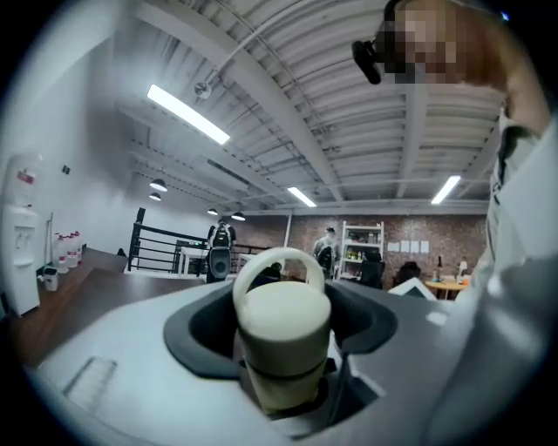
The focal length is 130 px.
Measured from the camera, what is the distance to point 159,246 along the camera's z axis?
159.60 inches

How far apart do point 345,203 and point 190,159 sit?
4.452m

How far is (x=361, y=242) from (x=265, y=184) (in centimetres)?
293.3

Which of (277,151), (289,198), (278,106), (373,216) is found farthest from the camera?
(289,198)

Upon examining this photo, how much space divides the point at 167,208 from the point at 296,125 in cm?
590.4

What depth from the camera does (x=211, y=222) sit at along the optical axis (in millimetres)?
5749

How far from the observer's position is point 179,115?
1026 mm

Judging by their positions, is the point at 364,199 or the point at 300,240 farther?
the point at 300,240

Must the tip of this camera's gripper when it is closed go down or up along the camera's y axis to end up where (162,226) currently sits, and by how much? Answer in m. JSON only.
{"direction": "down", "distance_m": 0.310}

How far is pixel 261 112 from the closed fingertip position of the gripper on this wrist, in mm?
2183

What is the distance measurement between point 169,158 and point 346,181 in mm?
4850

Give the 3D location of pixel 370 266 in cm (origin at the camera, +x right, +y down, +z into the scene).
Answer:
(190.1, 100.5, 235.6)

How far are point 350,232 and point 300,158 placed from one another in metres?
2.239

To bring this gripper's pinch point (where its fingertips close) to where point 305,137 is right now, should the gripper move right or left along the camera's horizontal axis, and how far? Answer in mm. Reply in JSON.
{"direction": "right", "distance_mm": 372}

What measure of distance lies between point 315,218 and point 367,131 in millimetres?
3017

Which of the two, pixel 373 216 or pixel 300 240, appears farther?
pixel 300 240

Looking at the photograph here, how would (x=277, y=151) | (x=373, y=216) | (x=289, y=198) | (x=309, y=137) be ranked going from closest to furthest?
(x=309, y=137), (x=277, y=151), (x=373, y=216), (x=289, y=198)

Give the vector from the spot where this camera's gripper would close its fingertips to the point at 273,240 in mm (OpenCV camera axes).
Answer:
(-241, 795, 4793)

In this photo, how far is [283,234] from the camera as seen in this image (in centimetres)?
472.5

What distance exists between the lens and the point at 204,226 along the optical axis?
222.60 inches

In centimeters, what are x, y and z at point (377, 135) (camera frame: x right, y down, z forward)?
(150.3, -127.1, 153.1)

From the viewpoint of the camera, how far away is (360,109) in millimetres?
1230

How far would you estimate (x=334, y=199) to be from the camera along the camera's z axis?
152.91 inches

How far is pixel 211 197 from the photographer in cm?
523.5

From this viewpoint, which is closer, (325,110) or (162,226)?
(325,110)

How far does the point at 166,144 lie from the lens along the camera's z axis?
7.657ft

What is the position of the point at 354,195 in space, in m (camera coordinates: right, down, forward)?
(2.143, -0.656, 3.443)
